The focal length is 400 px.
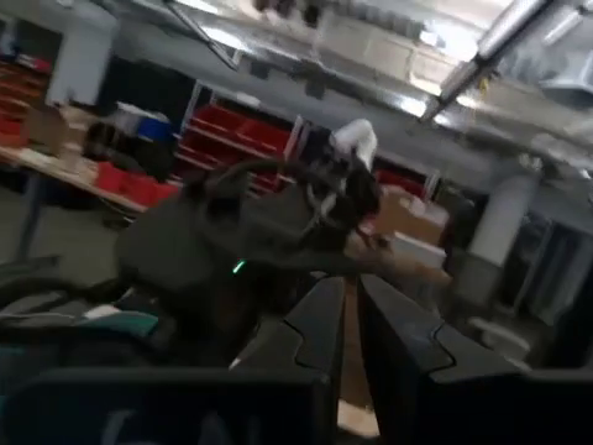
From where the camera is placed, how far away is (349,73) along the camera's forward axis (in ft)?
14.167

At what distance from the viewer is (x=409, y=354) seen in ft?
0.218

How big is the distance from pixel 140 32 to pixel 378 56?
2740 mm

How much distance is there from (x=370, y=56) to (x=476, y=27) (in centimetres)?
106.5

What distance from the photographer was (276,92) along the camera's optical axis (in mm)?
4552

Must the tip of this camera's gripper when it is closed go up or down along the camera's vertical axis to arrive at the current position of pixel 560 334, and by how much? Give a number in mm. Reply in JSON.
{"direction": "down", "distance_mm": 142}

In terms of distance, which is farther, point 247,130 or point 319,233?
point 247,130

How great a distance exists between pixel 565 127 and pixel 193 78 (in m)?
4.005

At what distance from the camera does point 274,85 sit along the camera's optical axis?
179.16 inches

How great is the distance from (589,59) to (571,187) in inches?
62.80

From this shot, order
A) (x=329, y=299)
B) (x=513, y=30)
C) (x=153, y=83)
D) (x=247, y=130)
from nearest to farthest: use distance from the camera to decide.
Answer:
1. (x=329, y=299)
2. (x=513, y=30)
3. (x=247, y=130)
4. (x=153, y=83)

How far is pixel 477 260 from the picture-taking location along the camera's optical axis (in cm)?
279.8

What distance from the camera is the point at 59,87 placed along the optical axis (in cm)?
444.8

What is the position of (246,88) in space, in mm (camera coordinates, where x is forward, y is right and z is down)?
(4556, -560, -1512)

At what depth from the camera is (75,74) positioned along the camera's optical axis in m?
4.498

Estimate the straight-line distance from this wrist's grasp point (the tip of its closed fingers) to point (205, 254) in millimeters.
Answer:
130

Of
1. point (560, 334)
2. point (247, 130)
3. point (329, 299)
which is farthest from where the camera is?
point (247, 130)

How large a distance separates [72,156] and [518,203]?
4183mm

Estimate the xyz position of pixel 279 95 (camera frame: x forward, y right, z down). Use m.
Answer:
(4.551, -0.185, -1.432)

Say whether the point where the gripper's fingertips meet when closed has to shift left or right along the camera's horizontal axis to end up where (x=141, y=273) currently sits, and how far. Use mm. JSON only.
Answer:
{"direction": "left", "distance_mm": 96}

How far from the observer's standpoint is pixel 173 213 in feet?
0.768

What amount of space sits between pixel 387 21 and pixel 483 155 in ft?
5.921

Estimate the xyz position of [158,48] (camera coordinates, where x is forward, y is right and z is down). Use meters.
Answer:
(4.645, -1.566, -1.979)

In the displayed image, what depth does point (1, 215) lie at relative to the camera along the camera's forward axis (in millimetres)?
3504

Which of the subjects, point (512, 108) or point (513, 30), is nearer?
point (513, 30)

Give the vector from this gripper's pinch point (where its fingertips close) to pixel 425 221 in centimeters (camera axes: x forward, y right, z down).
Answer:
(225.4, 76.0, -2.4)

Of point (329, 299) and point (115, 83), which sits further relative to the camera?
point (115, 83)
